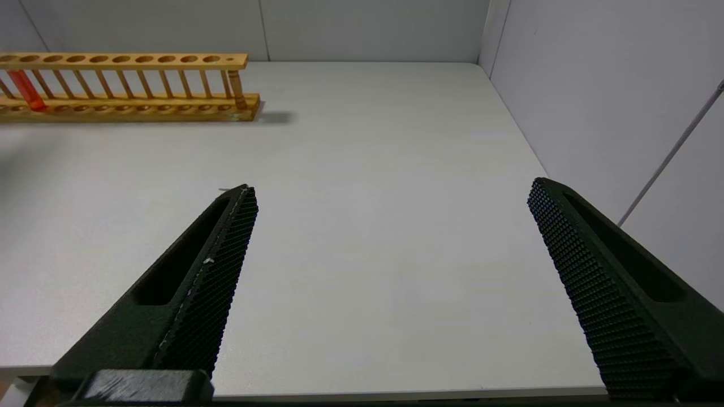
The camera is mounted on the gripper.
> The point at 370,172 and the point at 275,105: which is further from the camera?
point at 275,105
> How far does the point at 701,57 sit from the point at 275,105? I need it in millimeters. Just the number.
525
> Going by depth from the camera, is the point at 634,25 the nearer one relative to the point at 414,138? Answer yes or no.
yes
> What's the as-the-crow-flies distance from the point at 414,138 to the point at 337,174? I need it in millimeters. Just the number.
148
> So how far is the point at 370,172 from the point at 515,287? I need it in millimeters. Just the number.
223
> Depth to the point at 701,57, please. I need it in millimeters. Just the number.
290
